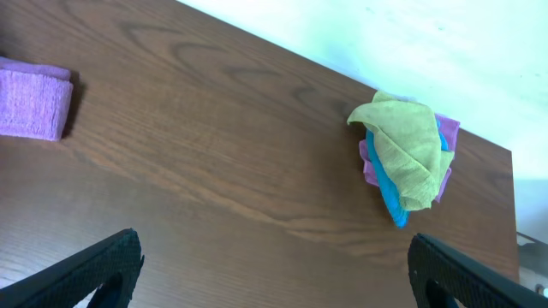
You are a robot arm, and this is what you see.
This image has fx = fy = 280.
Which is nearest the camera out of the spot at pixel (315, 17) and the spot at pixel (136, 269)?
the spot at pixel (136, 269)
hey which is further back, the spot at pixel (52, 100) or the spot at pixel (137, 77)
the spot at pixel (137, 77)
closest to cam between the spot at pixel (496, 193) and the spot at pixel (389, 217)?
the spot at pixel (389, 217)
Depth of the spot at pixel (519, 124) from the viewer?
about 24.3 inches
